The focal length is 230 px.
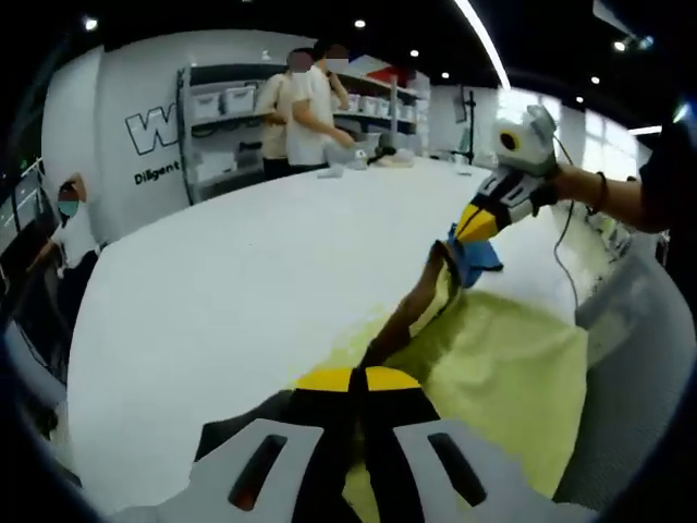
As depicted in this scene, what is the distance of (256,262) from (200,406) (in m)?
0.27

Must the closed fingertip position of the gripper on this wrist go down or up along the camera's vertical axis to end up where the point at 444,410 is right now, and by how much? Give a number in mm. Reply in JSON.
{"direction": "down", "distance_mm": 83}

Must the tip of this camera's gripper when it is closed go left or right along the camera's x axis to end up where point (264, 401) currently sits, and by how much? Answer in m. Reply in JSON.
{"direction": "left", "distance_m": 0.081}

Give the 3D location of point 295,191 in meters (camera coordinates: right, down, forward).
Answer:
(-0.216, -0.260, 0.822)

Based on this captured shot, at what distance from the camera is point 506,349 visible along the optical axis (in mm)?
211

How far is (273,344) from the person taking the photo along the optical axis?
0.782 feet

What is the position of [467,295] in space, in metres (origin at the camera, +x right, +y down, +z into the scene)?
(0.161, 0.049, 0.296)

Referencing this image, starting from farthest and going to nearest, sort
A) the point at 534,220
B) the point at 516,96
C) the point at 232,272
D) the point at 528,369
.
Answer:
the point at 516,96, the point at 534,220, the point at 232,272, the point at 528,369

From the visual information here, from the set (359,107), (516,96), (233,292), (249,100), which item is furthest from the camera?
(516,96)

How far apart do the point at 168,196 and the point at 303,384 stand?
2.65 m

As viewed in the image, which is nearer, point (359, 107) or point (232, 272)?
point (232, 272)

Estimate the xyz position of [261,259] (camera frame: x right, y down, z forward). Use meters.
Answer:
(-0.165, -0.002, 0.395)

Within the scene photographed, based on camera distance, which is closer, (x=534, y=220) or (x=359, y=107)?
(x=534, y=220)

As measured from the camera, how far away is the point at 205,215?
0.65m

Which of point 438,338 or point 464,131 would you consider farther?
point 464,131

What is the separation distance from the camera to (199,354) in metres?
0.21

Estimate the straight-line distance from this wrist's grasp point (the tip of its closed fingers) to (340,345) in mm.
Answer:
122

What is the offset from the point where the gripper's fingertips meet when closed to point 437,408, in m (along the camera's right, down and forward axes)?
(0.077, 0.081, 0.042)

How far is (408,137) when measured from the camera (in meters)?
3.54

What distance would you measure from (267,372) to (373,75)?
4814 millimetres

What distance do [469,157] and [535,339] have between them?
6.929 feet

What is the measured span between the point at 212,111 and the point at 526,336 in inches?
92.43

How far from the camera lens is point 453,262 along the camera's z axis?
0.21 m

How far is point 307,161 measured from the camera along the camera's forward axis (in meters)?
1.35

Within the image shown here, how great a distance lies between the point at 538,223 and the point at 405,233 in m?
0.50

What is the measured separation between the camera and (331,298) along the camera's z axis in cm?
30.8

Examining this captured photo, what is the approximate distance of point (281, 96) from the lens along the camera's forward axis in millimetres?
1199
